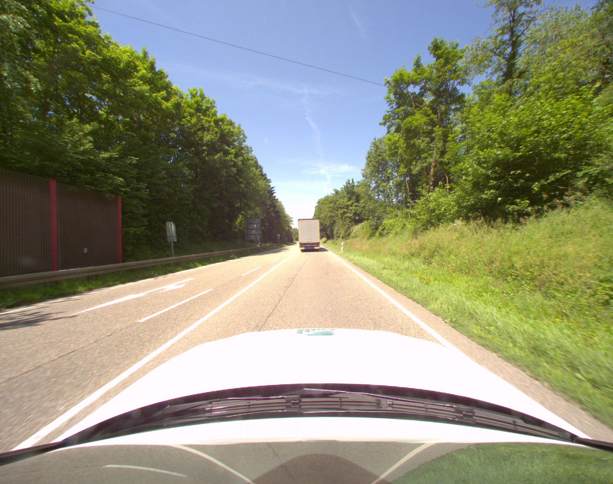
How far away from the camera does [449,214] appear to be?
13428 mm

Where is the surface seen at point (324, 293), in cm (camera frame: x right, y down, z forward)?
(52, 143, 681)

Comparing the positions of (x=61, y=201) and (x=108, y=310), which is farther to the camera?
(x=61, y=201)

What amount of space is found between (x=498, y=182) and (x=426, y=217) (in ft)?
25.2

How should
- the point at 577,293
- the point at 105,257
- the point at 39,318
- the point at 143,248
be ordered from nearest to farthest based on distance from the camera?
the point at 577,293
the point at 39,318
the point at 105,257
the point at 143,248

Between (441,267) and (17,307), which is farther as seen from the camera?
(441,267)

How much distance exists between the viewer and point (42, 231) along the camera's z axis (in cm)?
926

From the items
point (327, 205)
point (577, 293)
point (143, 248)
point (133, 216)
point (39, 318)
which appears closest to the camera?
point (577, 293)

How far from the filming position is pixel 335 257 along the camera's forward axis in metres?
19.8

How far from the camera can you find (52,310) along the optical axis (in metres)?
5.96

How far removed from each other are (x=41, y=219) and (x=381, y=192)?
3325 cm

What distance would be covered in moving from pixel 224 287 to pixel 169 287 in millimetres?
2190

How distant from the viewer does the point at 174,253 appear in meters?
18.0

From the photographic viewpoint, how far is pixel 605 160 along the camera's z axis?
600cm

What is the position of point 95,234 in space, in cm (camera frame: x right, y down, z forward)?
(-975, -36, 1137)

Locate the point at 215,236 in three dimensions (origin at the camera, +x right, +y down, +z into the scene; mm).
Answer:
(-11571, -713, 30879)

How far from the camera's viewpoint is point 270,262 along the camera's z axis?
53.4 feet

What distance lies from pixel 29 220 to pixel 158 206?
8.46 metres

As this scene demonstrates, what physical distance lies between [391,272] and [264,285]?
5.00 meters

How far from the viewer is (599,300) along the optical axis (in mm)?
3806

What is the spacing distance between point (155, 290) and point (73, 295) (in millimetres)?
2303

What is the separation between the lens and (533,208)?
306 inches

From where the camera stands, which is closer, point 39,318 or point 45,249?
point 39,318
